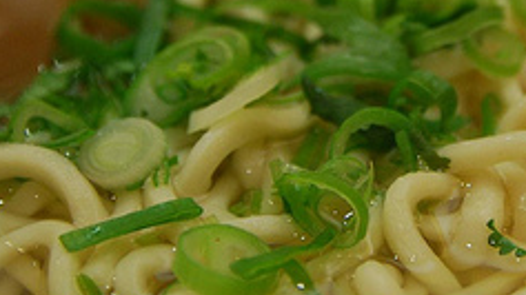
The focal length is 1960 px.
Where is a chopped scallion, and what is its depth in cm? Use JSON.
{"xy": [129, 222], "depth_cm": 23.4}
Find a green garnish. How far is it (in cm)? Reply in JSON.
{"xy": [245, 36], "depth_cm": 26.3}
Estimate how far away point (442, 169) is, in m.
0.249
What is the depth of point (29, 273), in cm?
23.8
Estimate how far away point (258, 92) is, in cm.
25.4
